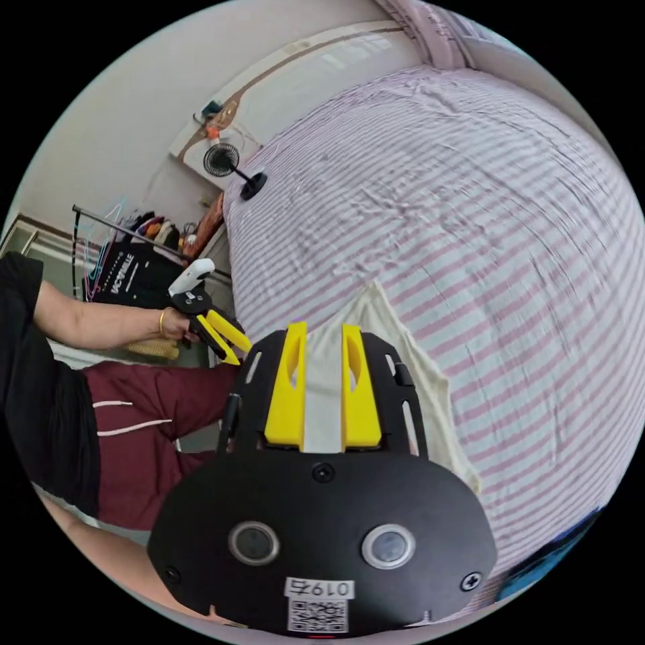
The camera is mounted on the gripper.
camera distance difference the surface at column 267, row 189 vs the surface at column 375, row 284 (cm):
35.8
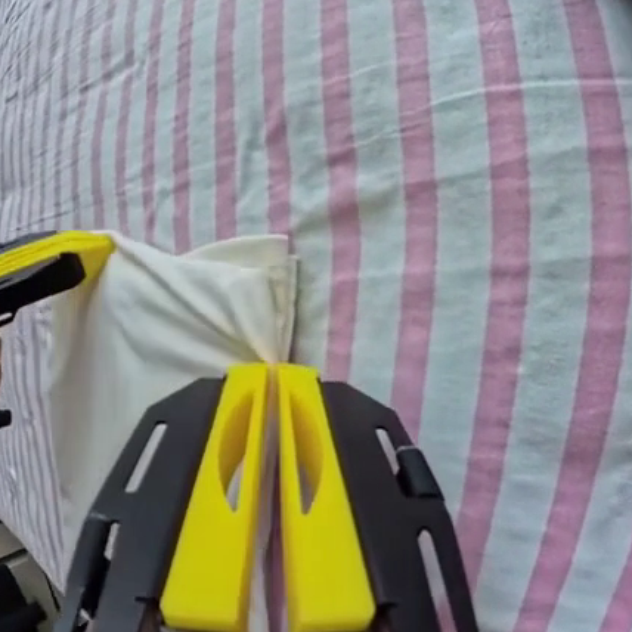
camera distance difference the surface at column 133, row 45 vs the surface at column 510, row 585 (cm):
12.9
